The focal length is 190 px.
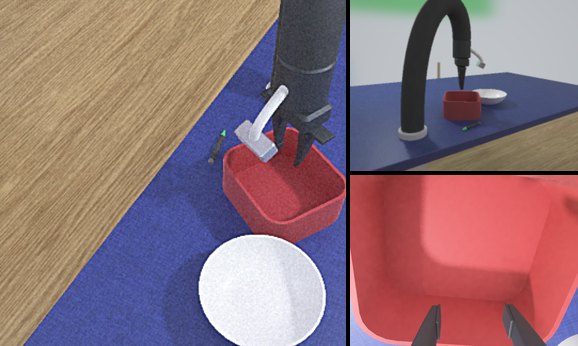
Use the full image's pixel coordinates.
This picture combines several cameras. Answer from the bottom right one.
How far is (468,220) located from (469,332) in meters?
0.113

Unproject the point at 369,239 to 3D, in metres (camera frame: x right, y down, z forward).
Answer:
(-0.079, -0.017, 0.154)

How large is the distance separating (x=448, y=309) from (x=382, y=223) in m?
0.115

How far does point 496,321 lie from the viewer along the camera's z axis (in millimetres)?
205

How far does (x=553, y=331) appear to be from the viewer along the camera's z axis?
0.549 feet

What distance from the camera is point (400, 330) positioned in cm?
17.5

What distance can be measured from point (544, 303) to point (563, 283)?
0.035 meters

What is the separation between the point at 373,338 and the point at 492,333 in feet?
0.585

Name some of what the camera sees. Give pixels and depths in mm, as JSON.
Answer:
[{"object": "bin", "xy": [465, 251], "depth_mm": 206}]

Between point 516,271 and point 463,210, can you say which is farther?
point 516,271

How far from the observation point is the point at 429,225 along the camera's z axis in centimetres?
19.2

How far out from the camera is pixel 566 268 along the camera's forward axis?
155mm

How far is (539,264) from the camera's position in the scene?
0.199 metres

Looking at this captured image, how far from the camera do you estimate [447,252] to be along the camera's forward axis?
0.676 feet

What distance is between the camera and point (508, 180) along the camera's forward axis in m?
0.177

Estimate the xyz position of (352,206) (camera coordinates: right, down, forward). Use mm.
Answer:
(-74, -36, 122)
